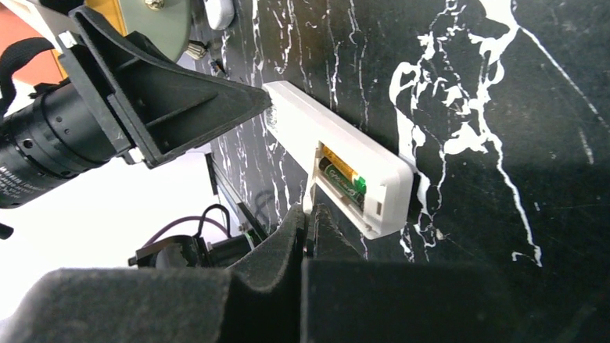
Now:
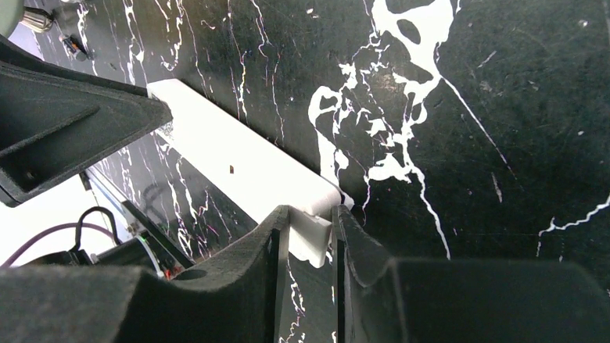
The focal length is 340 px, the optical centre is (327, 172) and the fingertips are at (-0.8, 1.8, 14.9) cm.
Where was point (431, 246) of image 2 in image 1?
[509, 227]
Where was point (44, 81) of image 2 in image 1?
[182, 72]
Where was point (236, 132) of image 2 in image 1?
[325, 118]
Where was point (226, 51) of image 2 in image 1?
[324, 46]
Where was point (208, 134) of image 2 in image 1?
[301, 121]
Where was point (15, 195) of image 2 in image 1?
[156, 156]
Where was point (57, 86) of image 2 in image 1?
[190, 75]
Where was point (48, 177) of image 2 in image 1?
[178, 145]
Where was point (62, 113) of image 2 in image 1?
[192, 97]
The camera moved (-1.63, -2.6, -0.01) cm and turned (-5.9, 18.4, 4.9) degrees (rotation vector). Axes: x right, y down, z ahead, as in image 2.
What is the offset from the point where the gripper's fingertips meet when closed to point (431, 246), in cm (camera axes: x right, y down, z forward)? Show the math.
Match in image 1: (509, 227)
Lens distortion: small
Corrected for the turn = (509, 227) rotated by (5.9, -18.4, -4.9) degrees = (387, 178)
Parallax in y = 178 − 246 = -68 px
Pixels from centre = 178 − 172 = 6 px
Depth = (focal length × move down − pixels from centre × move ahead) / parallax = (340 × (-2.6) − 6 × (-0.01)) / (-68) = (-884 − (-0.06)) / (-68) = -883.94 / (-68) = 13.0 cm
Right of the camera = (x − centre x) × depth / focal length = (431 − 327) × 13.0 / 340 = 4.0 cm
Down from the camera = (y − centre y) × depth / focal length = (246 − 172) × 13.0 / 340 = 2.8 cm
From the fingertips = (right, down, depth) − fingertips = (4.0, 2.8, 13.0) − (-0.8, 1.8, 14.9) = (4.8, 1.0, -1.9) cm
Would the fingertips close on that exact spot? maybe
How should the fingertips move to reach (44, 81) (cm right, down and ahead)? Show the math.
Match in image 1: (182, 72)
Lens distortion: small
Corrected for the turn = (182, 72) rotated by (5.9, -18.4, -4.9) degrees = (3, 25)
Parallax in y = 25 − 81 = -56 px
Pixels from centre = 25 − 172 = -147 px
Depth = (focal length × move down − pixels from centre × move ahead) / parallax = (340 × (-2.6) − (-147) × (-0.01)) / (-56) = (-884 − 1.47) / (-56) = -885.47 / (-56) = 15.8 cm
Right of the camera ≈ -13.3 cm
Down from the camera ≈ -4.3 cm
From the fingertips = (right, down, depth) − fingertips = (-13.3, -4.3, 15.8) − (-0.8, 1.8, 14.9) = (-12.5, -6.1, 0.9) cm
Would the fingertips close on that exact spot? no
